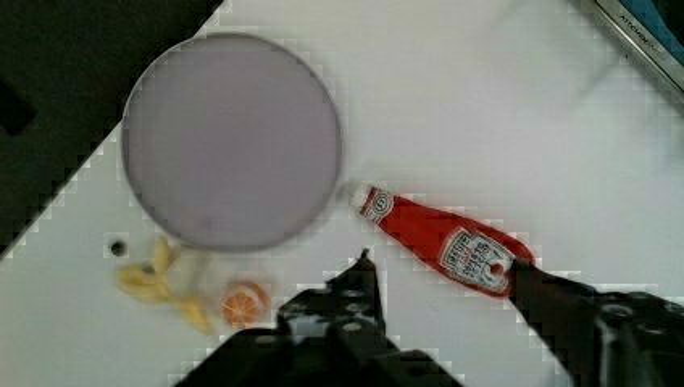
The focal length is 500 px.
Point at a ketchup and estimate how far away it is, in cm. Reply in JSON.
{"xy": [463, 247], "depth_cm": 51.7}
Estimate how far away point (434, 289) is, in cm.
58.3
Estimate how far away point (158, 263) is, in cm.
57.1
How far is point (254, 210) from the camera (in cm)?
57.6
